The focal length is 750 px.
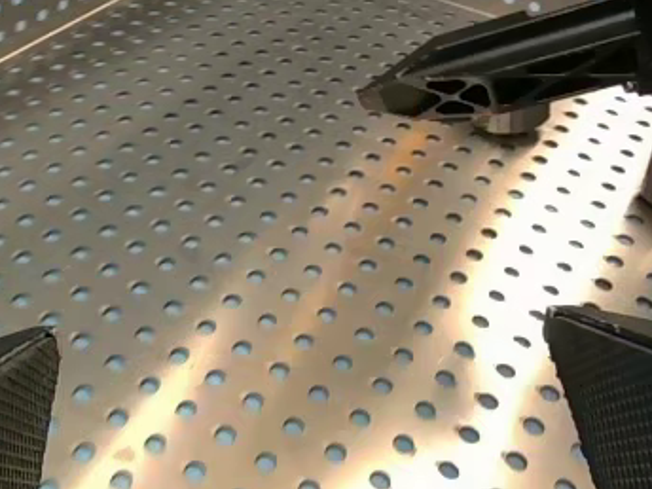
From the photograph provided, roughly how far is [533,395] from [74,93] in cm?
22.9

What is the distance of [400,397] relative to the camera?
9.27 inches

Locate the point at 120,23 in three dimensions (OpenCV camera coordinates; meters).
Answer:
(-0.106, -0.114, 0.377)

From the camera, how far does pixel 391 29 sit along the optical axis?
1.308ft

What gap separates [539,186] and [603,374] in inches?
9.16

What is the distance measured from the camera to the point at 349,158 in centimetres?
31.5

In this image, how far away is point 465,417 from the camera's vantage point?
0.767 ft

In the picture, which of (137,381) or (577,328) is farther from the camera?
(137,381)

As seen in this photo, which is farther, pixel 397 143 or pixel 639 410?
pixel 397 143

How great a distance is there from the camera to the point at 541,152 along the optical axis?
1.106 feet

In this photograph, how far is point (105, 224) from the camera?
10.63 inches

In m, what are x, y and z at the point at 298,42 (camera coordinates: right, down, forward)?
(-0.014, -0.101, 0.376)

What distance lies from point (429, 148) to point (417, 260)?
0.07 meters

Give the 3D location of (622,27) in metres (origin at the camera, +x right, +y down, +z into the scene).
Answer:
(0.080, -0.059, 0.214)

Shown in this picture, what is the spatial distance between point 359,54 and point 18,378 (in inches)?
12.35

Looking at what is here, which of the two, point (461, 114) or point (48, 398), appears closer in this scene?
point (48, 398)

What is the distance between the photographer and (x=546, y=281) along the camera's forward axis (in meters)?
0.28

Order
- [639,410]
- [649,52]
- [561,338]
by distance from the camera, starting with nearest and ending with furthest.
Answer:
[639,410], [561,338], [649,52]

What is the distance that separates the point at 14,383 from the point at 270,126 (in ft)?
0.81

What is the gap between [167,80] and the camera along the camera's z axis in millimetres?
341

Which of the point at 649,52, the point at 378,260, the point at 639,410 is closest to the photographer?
the point at 639,410

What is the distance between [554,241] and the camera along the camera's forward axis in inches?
11.69

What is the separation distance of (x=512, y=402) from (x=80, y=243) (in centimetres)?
15.5
